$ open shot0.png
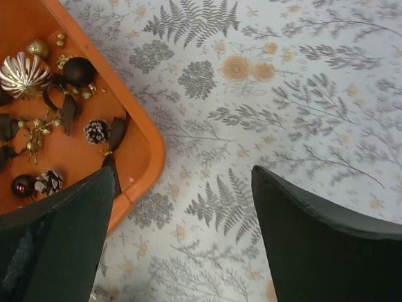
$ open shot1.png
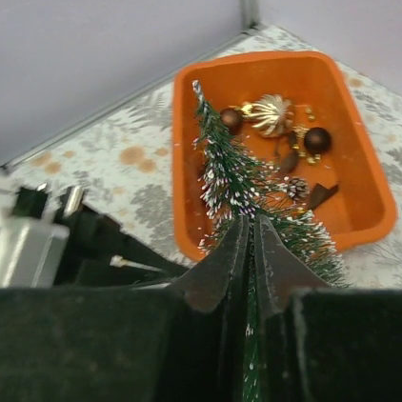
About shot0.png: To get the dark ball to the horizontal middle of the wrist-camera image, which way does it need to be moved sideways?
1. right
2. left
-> 1
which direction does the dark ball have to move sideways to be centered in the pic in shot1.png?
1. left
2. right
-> 1
